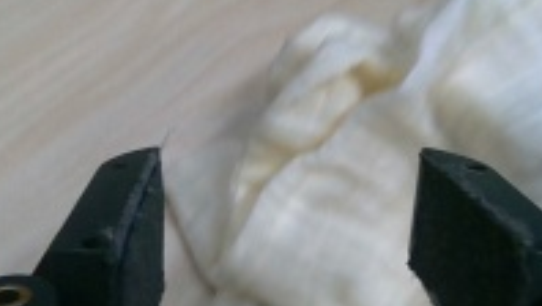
Input: Now find how far the cloth at pixel (338, 239) is from the surface at (247, 211).
A: 26 millimeters
B: 41 millimeters
Output: A
Input: Could you check which is nearer to the camera, the surface at (247, 211) or the surface at (433, 1)?
A: the surface at (247, 211)
B: the surface at (433, 1)
Output: A
Input: Give me the direct distance from the surface at (99, 269) to the surface at (494, 266).
A: 29 millimeters
B: 50 millimeters
Output: B
